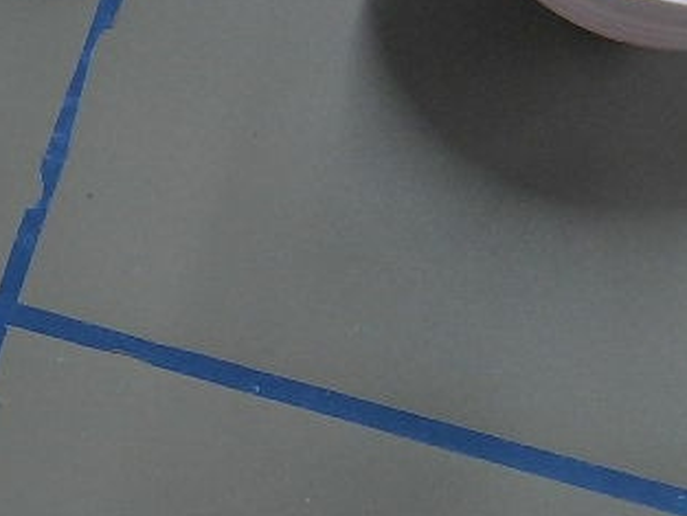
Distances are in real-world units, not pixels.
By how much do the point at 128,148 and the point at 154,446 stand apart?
0.419ft

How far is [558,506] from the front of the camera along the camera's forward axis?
386 mm

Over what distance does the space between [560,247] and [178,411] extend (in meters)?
0.166

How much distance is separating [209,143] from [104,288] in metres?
0.075

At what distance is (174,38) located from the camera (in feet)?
1.455

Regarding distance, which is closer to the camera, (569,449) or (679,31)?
(679,31)

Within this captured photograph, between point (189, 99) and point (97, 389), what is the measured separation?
0.129 metres

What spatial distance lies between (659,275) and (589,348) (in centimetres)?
4.0

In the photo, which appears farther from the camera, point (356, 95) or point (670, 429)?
point (356, 95)

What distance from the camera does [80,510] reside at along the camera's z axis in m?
0.388

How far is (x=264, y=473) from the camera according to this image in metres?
0.391

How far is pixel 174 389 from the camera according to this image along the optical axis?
0.400 metres

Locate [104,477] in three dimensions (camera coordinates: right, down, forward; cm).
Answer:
(-9.5, 8.7, 39.1)

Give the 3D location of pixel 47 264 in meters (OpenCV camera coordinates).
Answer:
(-0.124, 0.002, 0.417)

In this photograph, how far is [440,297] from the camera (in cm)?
40.9

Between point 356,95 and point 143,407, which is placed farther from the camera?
point 356,95

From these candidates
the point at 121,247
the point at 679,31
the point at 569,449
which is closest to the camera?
the point at 679,31

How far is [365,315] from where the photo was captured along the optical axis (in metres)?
0.408

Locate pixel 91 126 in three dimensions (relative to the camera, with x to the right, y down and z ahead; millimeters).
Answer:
(-108, -56, 433)

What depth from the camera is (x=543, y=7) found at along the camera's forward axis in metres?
0.443

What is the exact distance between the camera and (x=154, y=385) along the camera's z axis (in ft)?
1.315

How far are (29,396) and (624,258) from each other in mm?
245

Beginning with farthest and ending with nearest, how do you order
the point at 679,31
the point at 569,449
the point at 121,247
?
the point at 121,247
the point at 569,449
the point at 679,31
